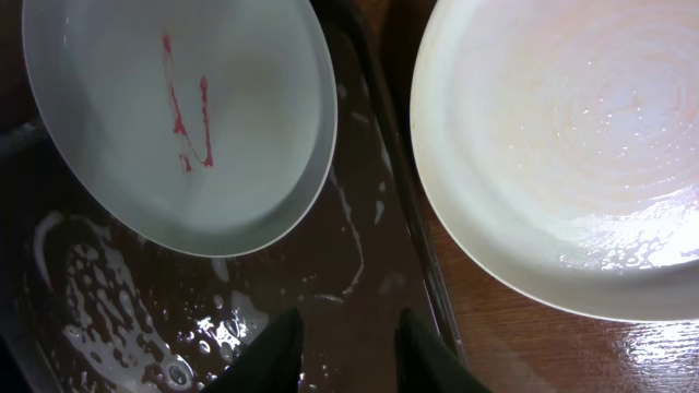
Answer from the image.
Question: Would you say the dark brown tray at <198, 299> is less than 34cm from the gripper's fingertips?
Answer: Yes

Question: Tell me how much farther the gripper must advance to line up with the pale plate at <210, 179>. Use centimetres. Number only.
Answer: 14.2

Question: how much left or right till im lined up with the pale plate at <210, 179>
Use centimetres. Number only. Count right as positive.
Answer: -9.0

